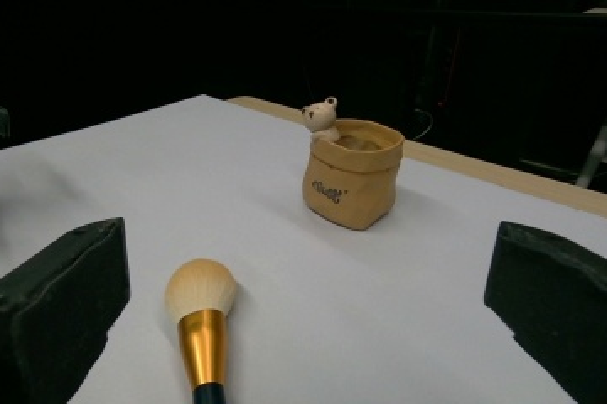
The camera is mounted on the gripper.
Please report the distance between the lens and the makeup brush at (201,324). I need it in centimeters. 21 centimeters
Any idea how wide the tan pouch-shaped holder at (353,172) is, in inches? 3 inches
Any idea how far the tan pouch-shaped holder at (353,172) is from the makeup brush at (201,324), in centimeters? 16 centimeters
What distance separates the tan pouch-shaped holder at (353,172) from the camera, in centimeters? 29 centimeters
